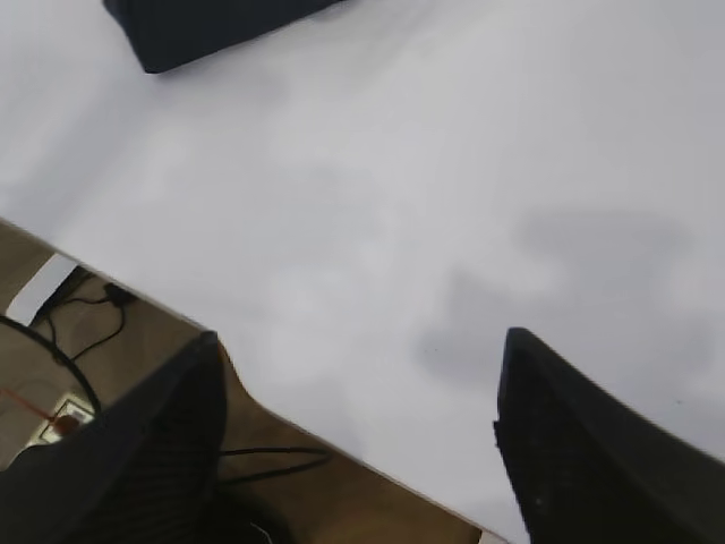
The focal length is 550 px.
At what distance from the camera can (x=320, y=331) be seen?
35.7cm

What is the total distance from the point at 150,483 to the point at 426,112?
39.0 cm

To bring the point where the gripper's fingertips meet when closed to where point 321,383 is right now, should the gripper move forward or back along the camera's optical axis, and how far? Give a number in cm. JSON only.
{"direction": "forward", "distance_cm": 21.8}

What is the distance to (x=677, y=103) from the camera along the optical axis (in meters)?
0.422

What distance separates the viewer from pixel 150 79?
473 mm

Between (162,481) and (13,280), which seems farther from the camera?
(13,280)

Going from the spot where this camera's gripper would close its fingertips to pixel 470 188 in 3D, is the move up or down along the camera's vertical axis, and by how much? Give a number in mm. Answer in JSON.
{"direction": "up", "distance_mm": 70}

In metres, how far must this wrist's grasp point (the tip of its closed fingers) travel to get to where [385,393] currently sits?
0.220

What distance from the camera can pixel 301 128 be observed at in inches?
17.32

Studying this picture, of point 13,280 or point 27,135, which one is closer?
point 27,135

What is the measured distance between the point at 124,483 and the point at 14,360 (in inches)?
55.41

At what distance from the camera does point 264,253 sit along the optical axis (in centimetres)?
38.9

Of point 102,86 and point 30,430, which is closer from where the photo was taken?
point 102,86

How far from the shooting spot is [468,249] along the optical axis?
0.373 m

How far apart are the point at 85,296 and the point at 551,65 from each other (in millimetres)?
1148

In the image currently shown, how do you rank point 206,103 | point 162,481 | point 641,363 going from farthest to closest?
point 206,103
point 641,363
point 162,481

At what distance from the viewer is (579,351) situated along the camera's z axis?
1.099 feet

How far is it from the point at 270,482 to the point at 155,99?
2.599ft

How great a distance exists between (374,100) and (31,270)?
1163mm

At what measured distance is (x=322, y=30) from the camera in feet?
1.598

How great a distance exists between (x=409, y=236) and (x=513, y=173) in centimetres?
9.0

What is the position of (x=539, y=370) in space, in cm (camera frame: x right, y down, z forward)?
(3.0, 2.1, 9.7)

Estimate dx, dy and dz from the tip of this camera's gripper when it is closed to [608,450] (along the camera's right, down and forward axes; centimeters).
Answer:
(3.4, 0.1, -4.6)

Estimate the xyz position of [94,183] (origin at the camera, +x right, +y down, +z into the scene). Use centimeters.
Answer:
(-20.4, -5.2, 42.3)

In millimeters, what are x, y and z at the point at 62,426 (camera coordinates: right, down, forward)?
(-631, 366, 1171)

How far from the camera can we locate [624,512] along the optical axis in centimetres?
6.9

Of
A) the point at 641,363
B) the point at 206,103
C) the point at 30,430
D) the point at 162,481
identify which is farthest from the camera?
the point at 30,430
